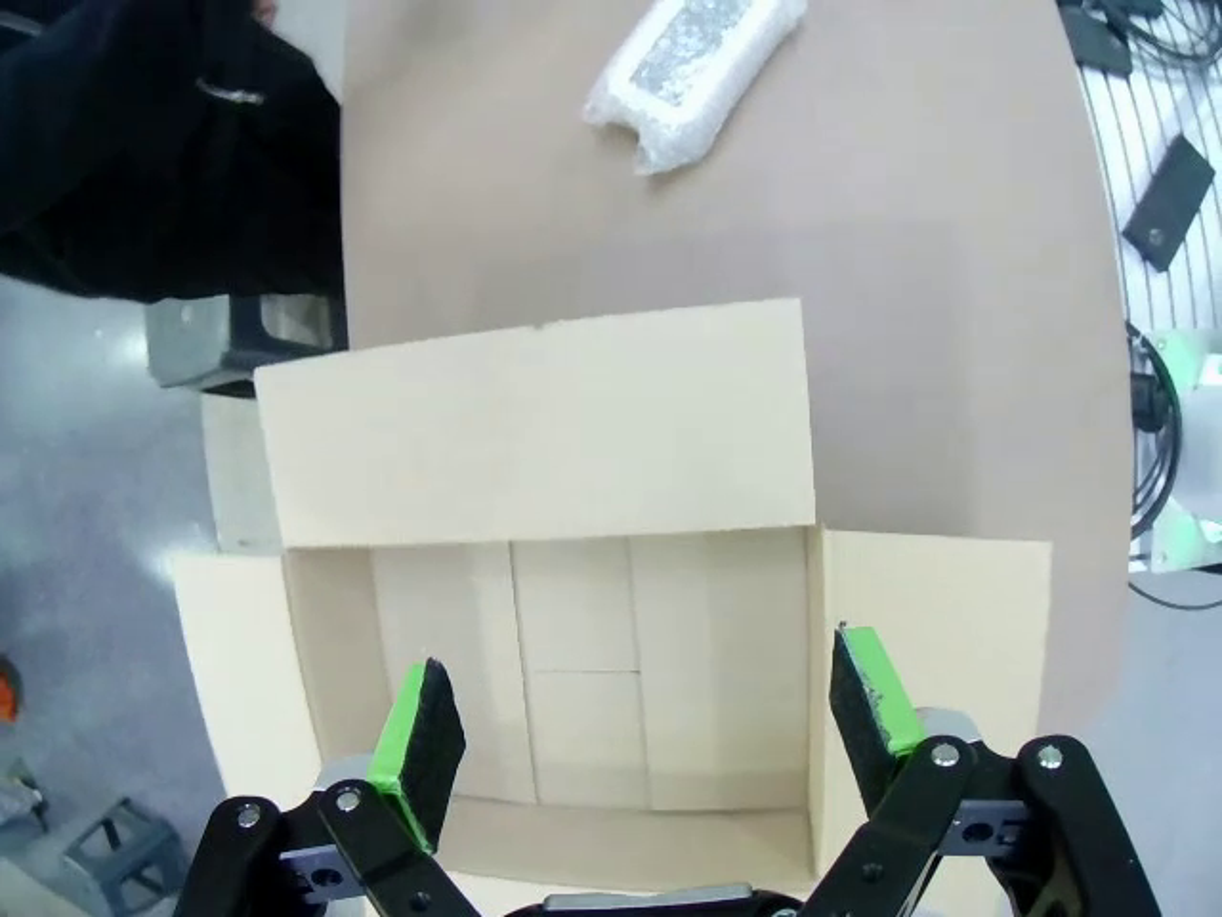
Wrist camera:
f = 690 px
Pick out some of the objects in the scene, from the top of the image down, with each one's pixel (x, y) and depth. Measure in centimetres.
bubble wrapped package: [680, 73], 39.6 cm
gray plastic stool: [216, 344], 114.8 cm
black cable: [1152, 495], 50.3 cm
open cardboard box: [623, 575], 49.5 cm
gray plastic stool: [136, 860], 170.9 cm

